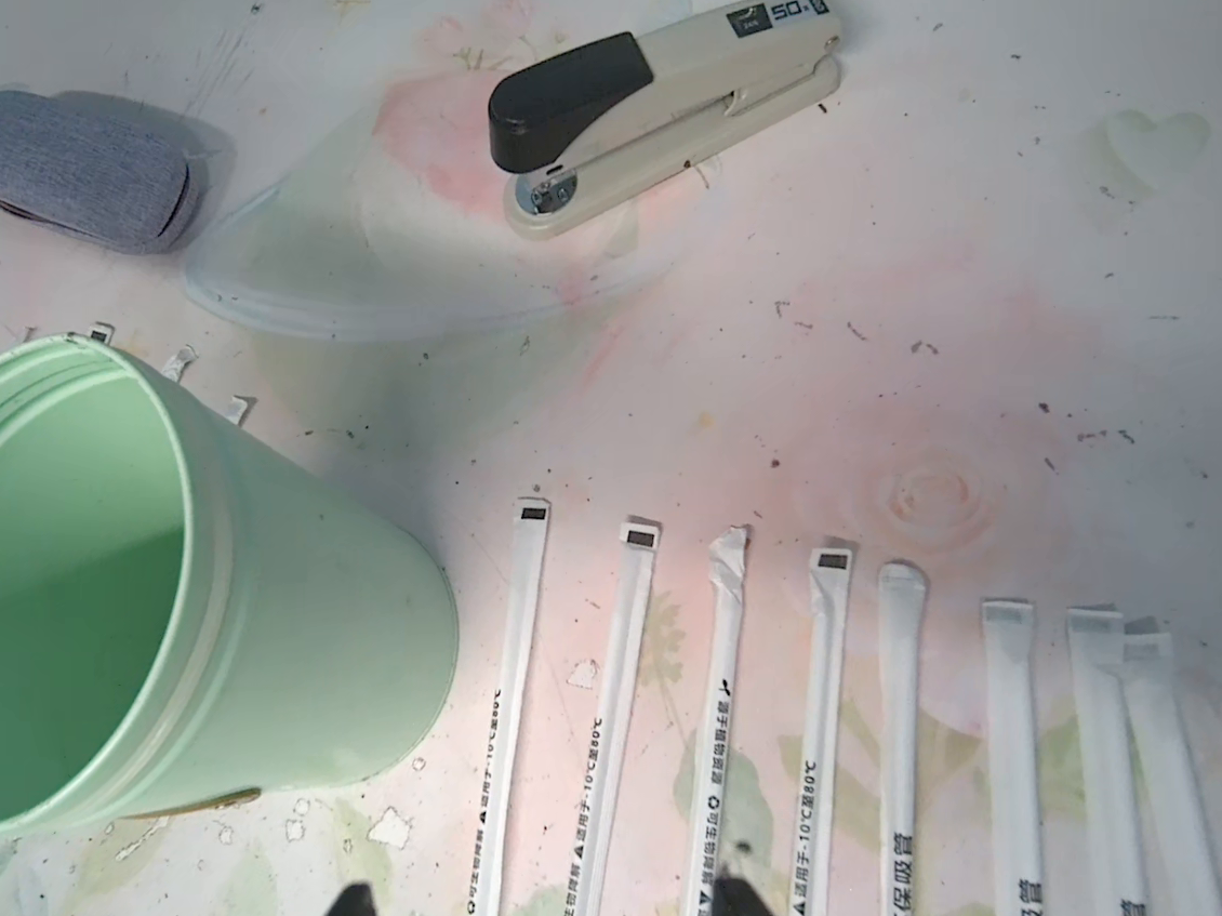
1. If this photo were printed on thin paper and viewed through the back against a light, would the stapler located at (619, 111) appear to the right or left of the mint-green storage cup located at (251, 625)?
left
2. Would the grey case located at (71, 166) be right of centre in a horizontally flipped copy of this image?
yes
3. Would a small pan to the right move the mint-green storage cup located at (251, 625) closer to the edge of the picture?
yes
